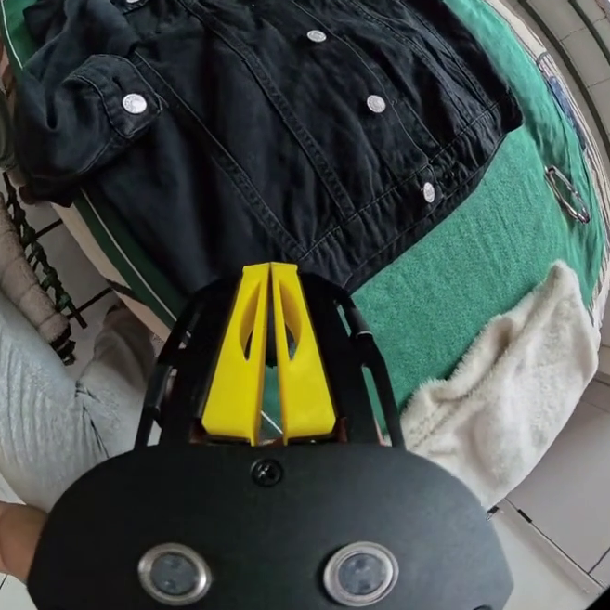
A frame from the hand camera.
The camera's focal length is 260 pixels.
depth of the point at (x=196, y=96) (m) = 0.189
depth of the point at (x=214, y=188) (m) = 0.209
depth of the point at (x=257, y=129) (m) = 0.208
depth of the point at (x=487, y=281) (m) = 0.322
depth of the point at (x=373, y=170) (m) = 0.241
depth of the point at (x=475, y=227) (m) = 0.302
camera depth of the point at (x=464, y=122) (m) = 0.246
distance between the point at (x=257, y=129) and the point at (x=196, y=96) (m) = 0.076
